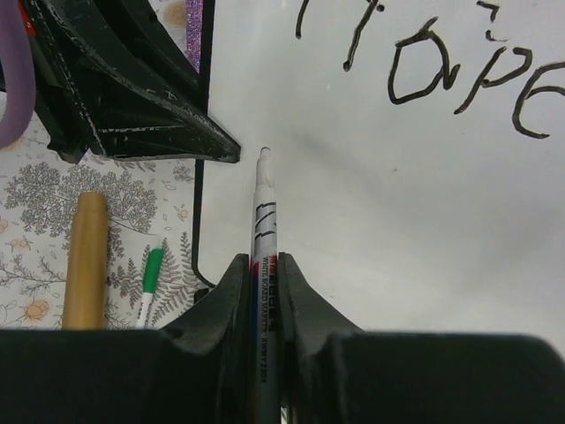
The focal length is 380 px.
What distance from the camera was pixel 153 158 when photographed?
0.749 feet

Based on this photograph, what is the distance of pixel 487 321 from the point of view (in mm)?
278

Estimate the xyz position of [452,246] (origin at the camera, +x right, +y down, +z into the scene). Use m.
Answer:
(0.104, 0.022, 0.238)

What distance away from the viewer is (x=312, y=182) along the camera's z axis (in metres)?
0.23

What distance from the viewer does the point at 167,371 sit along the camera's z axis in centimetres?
3.0

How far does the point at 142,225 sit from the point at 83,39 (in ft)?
0.78

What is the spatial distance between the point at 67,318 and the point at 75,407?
1.113 ft

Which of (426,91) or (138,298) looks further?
(138,298)

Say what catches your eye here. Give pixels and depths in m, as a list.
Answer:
- marker [263, 212]: 0.152 m

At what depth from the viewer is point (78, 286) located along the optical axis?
12.69 inches

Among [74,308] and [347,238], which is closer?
[347,238]

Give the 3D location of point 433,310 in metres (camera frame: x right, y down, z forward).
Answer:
(0.111, 0.073, 0.286)

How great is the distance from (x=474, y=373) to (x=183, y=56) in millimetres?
217

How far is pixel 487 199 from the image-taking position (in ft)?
0.68

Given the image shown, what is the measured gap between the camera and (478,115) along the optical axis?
17.9 cm

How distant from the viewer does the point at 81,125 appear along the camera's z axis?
20.3cm

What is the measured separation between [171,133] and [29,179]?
252 mm
